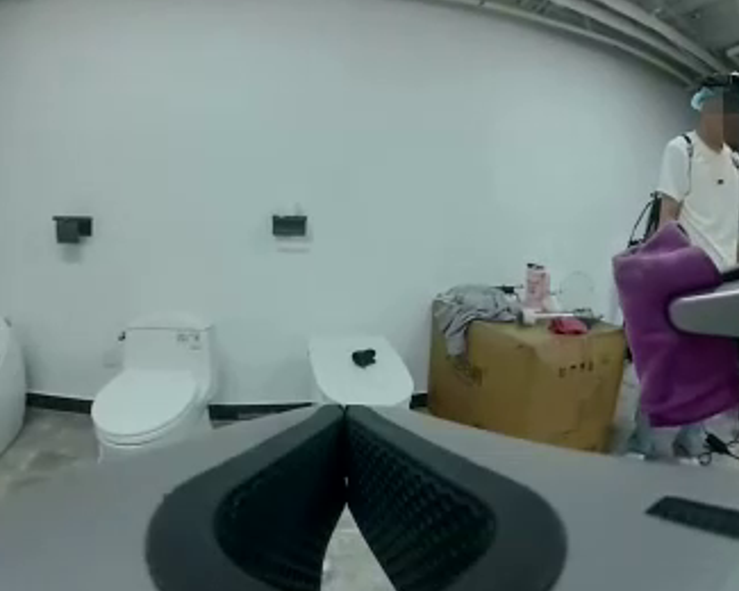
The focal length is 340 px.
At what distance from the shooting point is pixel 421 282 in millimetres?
1877

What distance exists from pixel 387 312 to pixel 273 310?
601mm

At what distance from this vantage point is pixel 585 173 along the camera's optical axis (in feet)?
6.76

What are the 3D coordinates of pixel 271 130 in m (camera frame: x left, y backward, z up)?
(0.484, -1.522, 0.812)

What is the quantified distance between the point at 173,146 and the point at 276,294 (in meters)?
0.91

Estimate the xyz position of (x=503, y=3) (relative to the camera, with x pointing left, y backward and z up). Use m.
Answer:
(-0.900, -1.635, 1.815)

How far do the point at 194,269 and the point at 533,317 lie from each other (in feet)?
5.24

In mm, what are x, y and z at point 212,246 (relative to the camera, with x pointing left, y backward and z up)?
(770, -1566, 227)

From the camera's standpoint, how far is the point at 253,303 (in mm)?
1673

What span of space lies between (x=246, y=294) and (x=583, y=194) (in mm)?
2225

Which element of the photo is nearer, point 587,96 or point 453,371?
point 453,371

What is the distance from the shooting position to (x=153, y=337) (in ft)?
4.27

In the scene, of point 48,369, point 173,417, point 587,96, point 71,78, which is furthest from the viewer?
point 587,96

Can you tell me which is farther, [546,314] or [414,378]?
[414,378]

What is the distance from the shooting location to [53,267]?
1361mm

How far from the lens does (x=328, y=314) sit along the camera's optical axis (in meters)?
1.78

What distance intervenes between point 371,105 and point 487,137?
72.0 centimetres

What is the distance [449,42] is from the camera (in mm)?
1654

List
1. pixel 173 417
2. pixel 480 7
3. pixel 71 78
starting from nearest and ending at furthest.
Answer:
pixel 173 417
pixel 71 78
pixel 480 7

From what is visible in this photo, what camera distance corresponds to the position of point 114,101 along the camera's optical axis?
128.0 cm

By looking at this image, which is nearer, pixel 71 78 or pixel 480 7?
pixel 71 78

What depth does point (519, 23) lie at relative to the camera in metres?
1.75

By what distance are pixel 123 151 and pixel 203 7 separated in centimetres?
87.9
